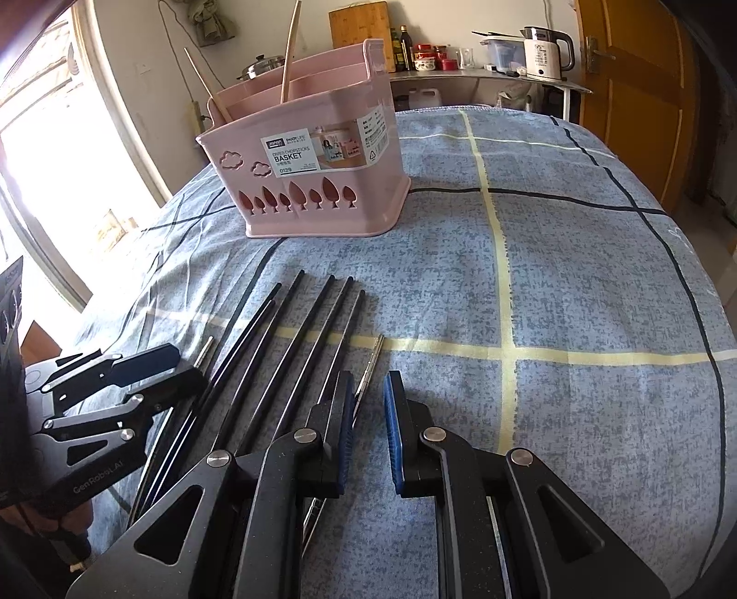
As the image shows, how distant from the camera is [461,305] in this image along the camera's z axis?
0.480 ft

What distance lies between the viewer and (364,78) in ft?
0.48

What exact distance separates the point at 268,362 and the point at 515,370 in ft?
0.43

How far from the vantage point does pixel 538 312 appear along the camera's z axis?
0.13 m

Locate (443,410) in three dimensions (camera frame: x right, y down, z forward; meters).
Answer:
(0.033, 0.044, 0.115)

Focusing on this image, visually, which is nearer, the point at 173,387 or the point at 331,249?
the point at 173,387

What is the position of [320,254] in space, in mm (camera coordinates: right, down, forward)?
(-33, -39, 200)

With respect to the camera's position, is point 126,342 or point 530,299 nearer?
point 530,299

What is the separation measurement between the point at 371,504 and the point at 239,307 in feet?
0.50

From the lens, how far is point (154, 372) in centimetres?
15.4

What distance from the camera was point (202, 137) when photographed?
0.543 feet

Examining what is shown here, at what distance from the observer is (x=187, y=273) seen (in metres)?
0.23

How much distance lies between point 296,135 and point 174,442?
0.680 feet

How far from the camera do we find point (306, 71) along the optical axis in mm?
183

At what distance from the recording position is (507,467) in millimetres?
62

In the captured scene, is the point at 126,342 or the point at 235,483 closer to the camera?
the point at 235,483

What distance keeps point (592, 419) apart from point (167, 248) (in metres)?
0.42

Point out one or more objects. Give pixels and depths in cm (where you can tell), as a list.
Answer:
- wooden door (635, 92)
- pink chopstick basket (313, 184): 18.8 cm
- white kettle (546, 51)
